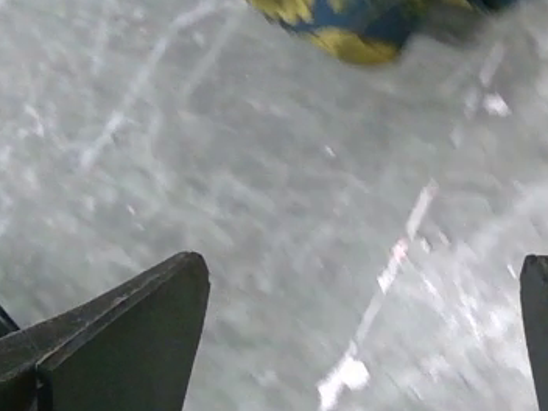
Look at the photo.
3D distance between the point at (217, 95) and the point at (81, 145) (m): 0.108
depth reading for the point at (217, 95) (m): 0.329
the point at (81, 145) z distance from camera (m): 0.400
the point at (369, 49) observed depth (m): 0.213
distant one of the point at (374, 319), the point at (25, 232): point at (25, 232)
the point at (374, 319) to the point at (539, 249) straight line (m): 0.077
